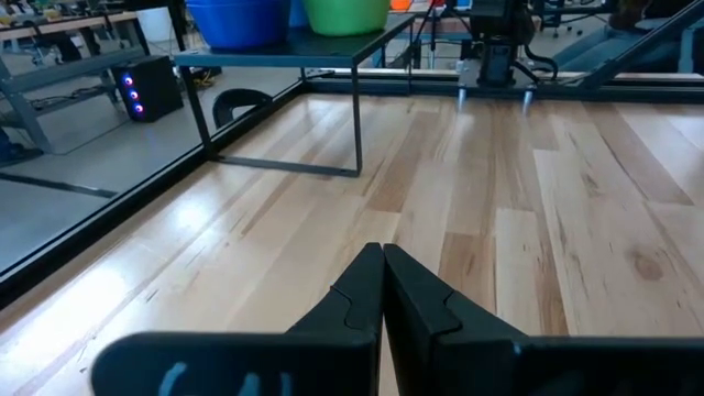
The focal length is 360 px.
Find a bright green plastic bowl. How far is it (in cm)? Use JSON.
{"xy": [338, 17], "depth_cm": 41.2}
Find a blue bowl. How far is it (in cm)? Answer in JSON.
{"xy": [238, 25], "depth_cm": 37.6}
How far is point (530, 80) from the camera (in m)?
0.598
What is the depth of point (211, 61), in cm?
39.2
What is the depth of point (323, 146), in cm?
49.2
